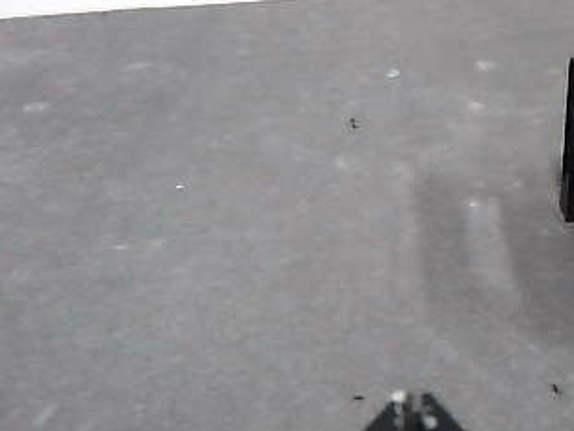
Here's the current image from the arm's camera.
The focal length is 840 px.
In this image, the depth of the spot at 387,374 is roughly 31.3 cm.
In this image, the depth of the spot at 402,344 is roughly 32.6 cm.
In this image, the depth of the spot at 470,73 is roughly 56.5 cm.
In this image, the depth of the spot at 316,231 is roughly 41.0 cm.
In this image, the depth of the spot at 242,75 is roughly 60.7 cm.
In this image, the depth of the spot at 58,51 is roughly 69.5 cm.
Along the camera's viewing axis, the spot at 4,62 is 68.5 cm out.
Measured point to point, the spot at 470,73 and the spot at 58,51 are 32.6 cm apart.
